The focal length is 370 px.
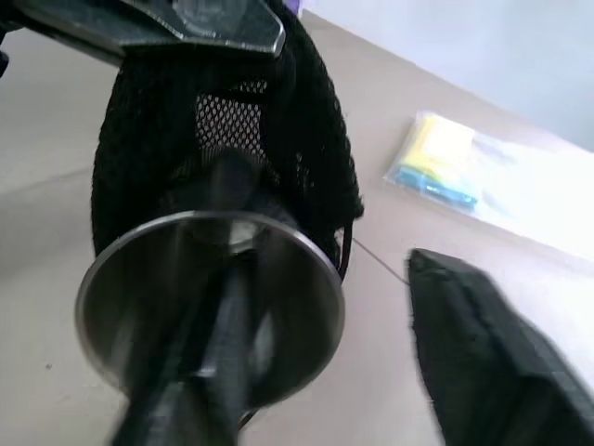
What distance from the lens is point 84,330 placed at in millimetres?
82

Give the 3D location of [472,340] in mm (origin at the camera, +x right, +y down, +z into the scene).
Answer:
(31, 21, 63)

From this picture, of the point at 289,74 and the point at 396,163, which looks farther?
the point at 396,163

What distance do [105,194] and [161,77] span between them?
36mm

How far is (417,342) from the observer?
0.091m

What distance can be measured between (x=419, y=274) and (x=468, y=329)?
0.023m

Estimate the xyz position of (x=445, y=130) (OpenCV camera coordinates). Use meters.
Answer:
(0.168, -0.102, 0.403)

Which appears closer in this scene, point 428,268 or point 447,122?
point 428,268

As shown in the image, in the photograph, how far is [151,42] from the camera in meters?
0.067

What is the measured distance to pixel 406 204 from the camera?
31.2 centimetres

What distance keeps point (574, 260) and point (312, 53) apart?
31.3 cm

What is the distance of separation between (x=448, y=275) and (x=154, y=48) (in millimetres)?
72

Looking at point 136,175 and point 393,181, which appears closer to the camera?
point 136,175

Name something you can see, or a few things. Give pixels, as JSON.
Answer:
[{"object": "metal cup", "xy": [314, 316]}]

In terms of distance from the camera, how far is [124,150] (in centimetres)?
8.7

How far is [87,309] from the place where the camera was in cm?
8.1

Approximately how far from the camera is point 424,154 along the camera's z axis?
366mm

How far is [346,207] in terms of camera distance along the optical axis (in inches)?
4.35
